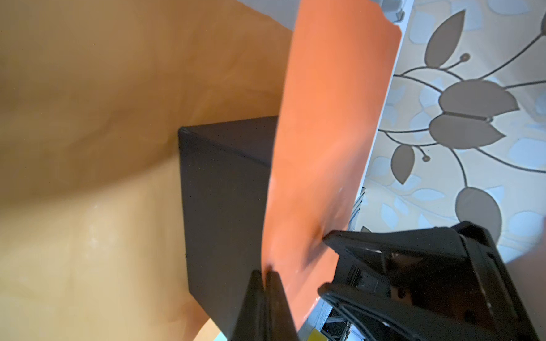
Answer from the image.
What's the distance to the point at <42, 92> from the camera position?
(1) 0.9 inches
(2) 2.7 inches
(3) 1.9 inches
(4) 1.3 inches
(2)
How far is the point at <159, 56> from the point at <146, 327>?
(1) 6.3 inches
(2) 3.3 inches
(1)
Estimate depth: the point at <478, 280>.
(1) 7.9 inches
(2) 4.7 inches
(2)
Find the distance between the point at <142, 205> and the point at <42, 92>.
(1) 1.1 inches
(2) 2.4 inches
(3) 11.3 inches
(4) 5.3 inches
(2)
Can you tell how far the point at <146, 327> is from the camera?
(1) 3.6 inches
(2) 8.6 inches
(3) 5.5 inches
(3)
